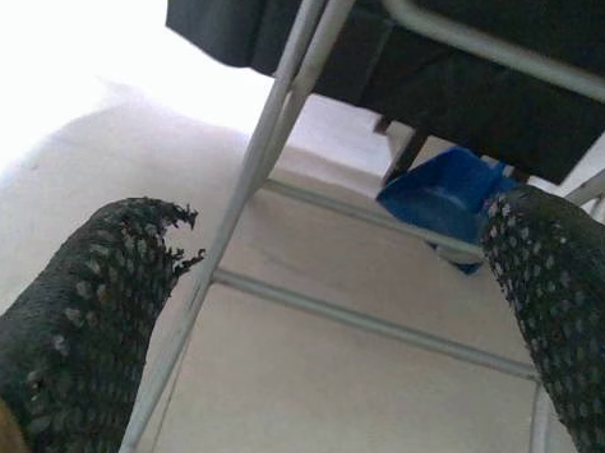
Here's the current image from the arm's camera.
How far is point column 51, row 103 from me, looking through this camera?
101.9cm
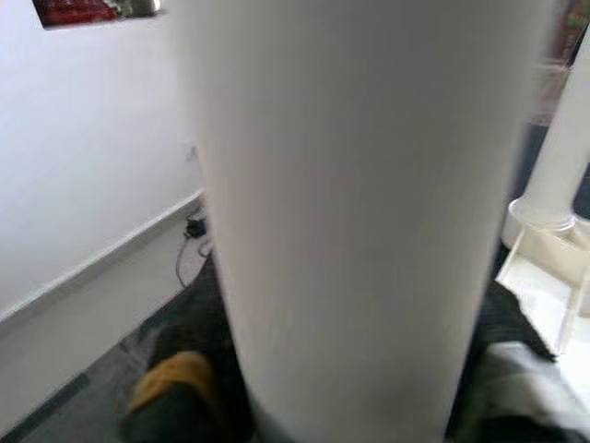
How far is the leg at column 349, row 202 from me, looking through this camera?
5.9cm
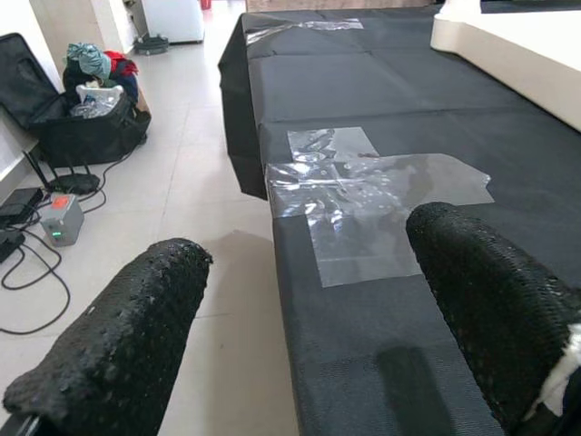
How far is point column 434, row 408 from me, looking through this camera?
11.4cm
